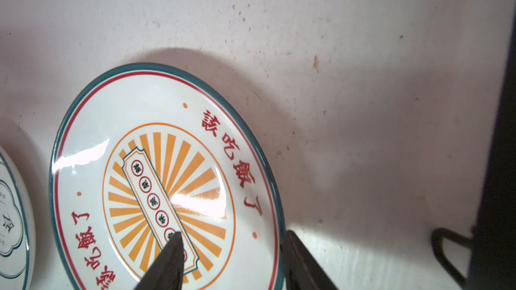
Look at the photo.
For a straight-on approach to the lettered-rim plate seen at (141, 68), shift the end effector 6.9 cm left and 6.1 cm up.
Only counting the approach direction, the lettered-rim plate seen at (141, 68) is forward of the fingertip plane by 8.0 cm.
